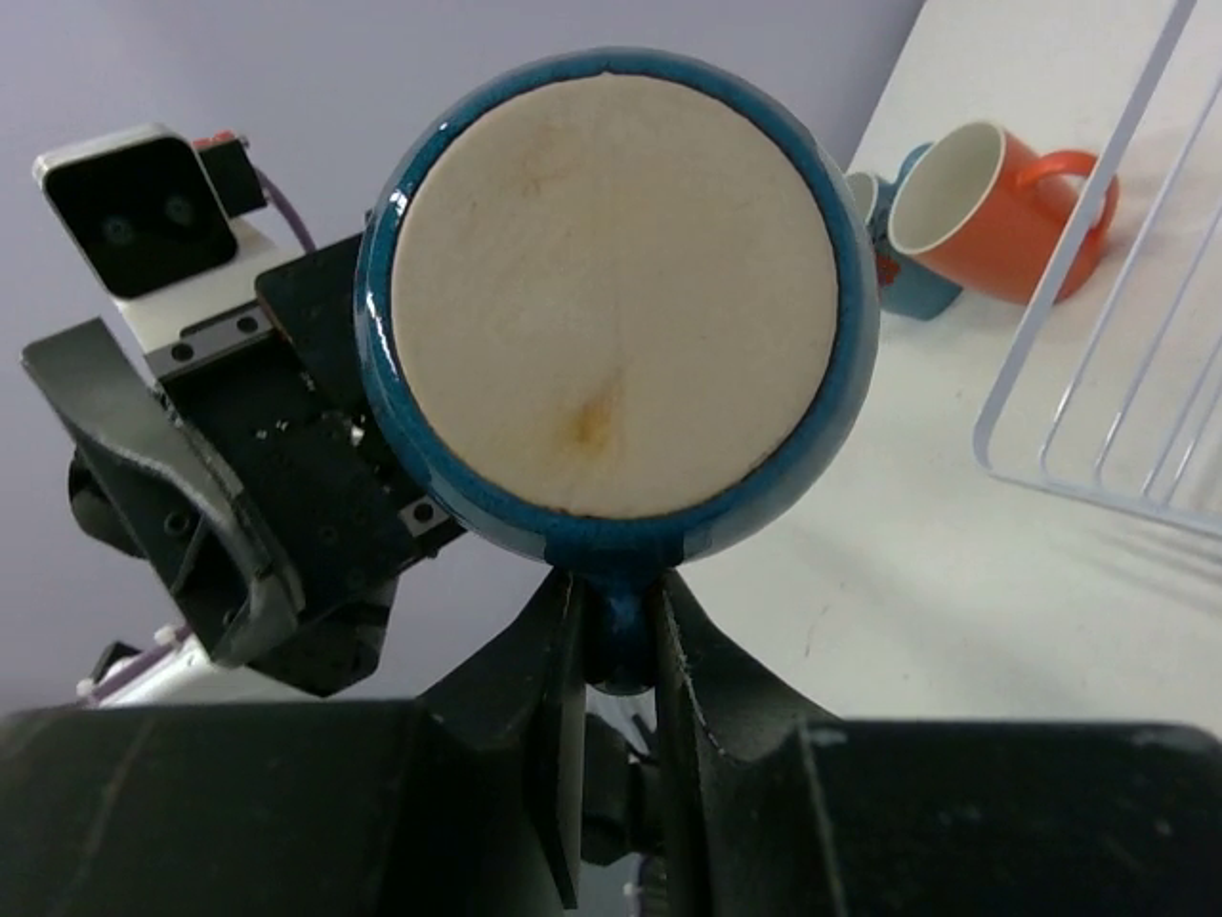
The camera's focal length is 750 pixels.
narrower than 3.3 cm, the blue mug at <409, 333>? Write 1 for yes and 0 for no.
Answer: 0
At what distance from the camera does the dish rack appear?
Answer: 39.8 cm
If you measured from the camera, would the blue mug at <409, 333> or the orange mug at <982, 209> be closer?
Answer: the blue mug
